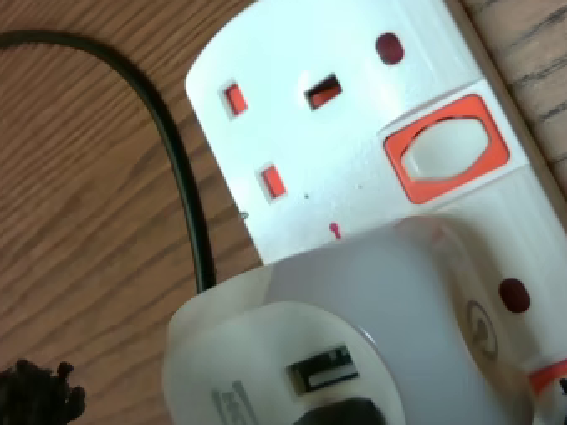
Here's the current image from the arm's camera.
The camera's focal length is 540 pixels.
(1) Between the point at <542, 44> and the point at <392, 273>, which is further from where the shot was taken?
Solution: the point at <542, 44>
(2) The point at <338, 74> is how far from the camera? (in meters)
Solution: 0.117 m
(3) In this photo, does the point at <515, 302> lie less than 0.2 m from the point the shot was taken from? (Y/N)
Solution: Y
(4) The point at <179, 375> is how far from the camera? (in meters)
Solution: 0.108 m
(5) Find the depth of the point at <447, 134>. (in meters)
Solution: 0.108 m
(6) Report the depth value at the point at <547, 179>. (in meters)
Solution: 0.112 m
